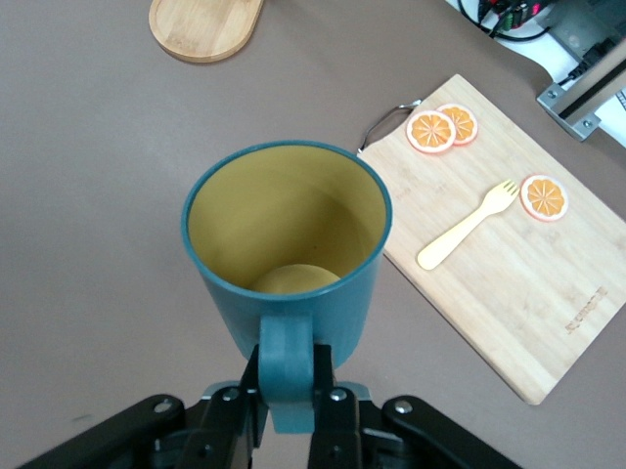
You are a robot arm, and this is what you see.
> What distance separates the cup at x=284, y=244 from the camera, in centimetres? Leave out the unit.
21.2
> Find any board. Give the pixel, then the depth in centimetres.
x=528, y=313, 41.4 cm
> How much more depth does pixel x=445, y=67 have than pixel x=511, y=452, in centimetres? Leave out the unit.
11.8
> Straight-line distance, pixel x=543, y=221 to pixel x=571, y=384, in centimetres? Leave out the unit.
18.2
